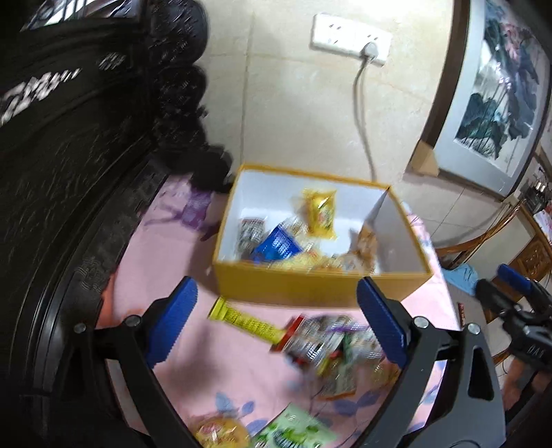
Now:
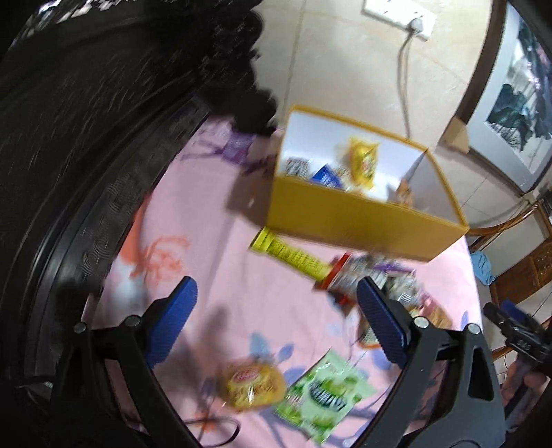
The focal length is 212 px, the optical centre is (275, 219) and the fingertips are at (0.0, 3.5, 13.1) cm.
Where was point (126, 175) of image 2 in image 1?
[92, 256]
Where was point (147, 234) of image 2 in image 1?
[119, 308]
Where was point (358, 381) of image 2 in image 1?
[319, 429]
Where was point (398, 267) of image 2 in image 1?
[352, 327]
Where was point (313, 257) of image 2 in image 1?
[266, 323]
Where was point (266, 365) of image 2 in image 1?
[230, 419]
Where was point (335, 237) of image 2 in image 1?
[289, 301]
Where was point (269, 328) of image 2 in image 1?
[231, 387]
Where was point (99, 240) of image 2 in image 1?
[77, 316]
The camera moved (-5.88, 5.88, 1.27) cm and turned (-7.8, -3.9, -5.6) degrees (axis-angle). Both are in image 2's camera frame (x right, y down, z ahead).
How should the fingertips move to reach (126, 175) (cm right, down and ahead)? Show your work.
Match in image 1: (92, 256)
Lens distortion: too large to triangulate
Depth by eye ≈ 24.1 cm
Right of the camera ≈ -21.0 cm
Down from the camera ≈ -6.3 cm
Offset = (right, down, depth) − fingertips = (-21.0, -6.3, 24.1) − (0.0, 3.5, 13.1) = (-21.0, -9.8, 11.0) cm
Is that point where the fingertips would close? no
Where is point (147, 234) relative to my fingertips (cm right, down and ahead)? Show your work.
Match in image 1: (119, 308)
Lens distortion: too large to triangulate
Depth by eye ≈ 27.4 cm
Right of the camera ≈ -19.0 cm
Down from the camera ≈ 2.3 cm
Offset = (right, down, depth) − fingertips = (-19.0, 2.3, 27.4) − (0.0, 3.5, 13.1) = (-19.0, -1.2, 14.3) cm
Is that point where the fingertips would close? no
